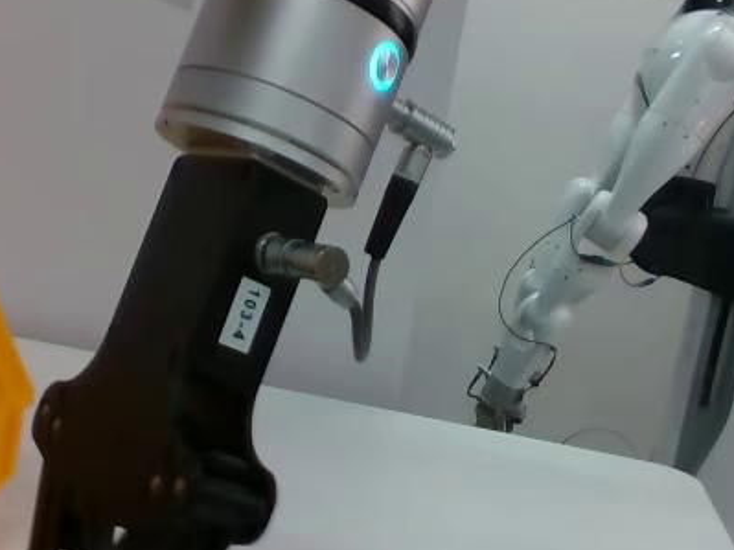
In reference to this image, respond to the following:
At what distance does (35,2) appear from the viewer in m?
0.794

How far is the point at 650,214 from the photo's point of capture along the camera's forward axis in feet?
6.454

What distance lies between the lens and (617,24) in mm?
2549

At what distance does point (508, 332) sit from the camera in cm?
198.5

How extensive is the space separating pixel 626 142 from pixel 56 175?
55.58 inches

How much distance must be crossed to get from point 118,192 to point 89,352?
0.118 m

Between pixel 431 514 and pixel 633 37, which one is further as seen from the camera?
pixel 633 37

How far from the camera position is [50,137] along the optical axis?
2.649 ft

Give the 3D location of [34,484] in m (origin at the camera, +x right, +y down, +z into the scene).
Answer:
(-0.163, 0.103, 0.546)

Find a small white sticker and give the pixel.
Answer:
[247,311]

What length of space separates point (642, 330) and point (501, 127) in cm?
59.1

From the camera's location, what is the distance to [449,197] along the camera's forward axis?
263.6 centimetres

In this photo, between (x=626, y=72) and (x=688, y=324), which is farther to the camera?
(x=626, y=72)

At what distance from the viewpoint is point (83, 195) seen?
811mm

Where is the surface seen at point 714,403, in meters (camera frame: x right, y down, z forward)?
(0.616, 0.230, 2.016)

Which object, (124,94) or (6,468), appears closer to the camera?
(6,468)

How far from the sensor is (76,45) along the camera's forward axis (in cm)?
79.7

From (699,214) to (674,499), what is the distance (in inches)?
53.05
